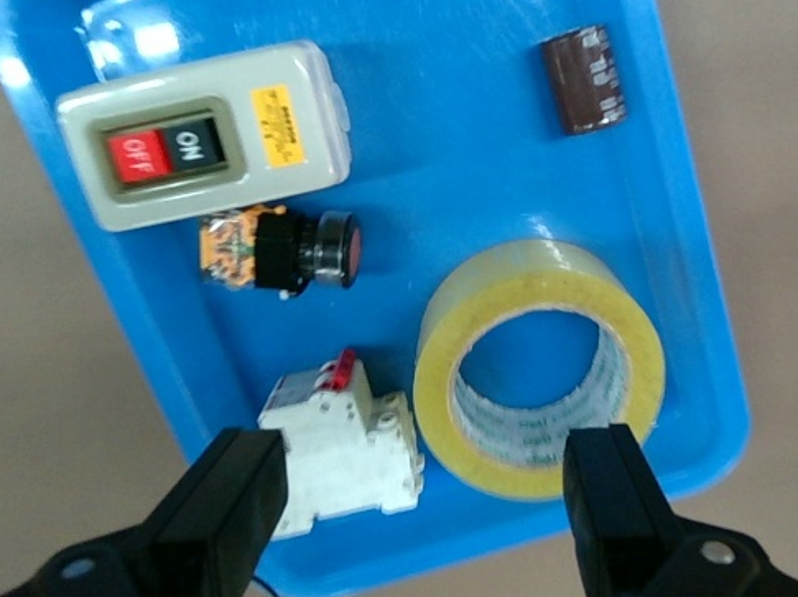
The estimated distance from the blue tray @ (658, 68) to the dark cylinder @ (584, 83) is 3.1 cm.
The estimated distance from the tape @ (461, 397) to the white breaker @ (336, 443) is 6.2 cm.
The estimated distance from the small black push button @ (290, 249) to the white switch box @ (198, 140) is 6.2 cm.
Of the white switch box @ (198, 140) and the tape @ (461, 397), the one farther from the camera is the tape.
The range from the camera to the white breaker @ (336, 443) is 29.6 cm.
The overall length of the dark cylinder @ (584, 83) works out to 4.2 cm.
